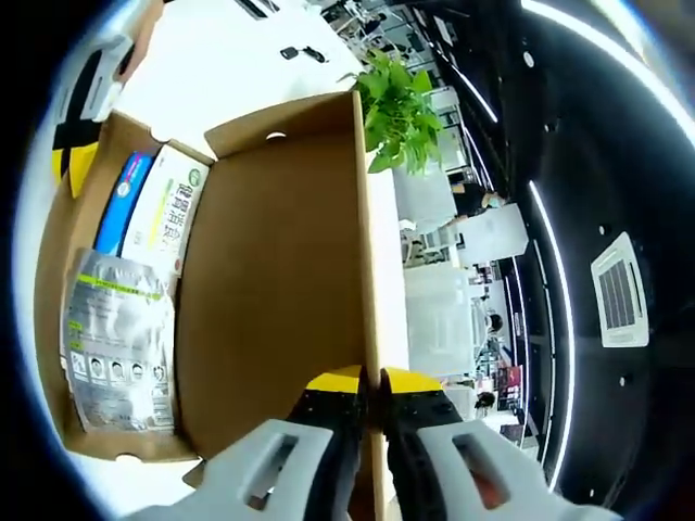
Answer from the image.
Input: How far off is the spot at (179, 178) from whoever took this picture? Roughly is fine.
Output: It's 15 centimeters away.
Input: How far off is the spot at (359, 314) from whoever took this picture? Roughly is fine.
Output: It's 13 centimeters away.
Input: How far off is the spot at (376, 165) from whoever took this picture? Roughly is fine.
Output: It's 54 centimeters away.
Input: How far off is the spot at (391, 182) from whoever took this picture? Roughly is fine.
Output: It's 106 centimeters away.
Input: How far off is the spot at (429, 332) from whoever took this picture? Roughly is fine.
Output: It's 88 centimeters away.
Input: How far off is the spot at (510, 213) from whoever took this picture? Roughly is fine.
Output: It's 460 centimeters away.
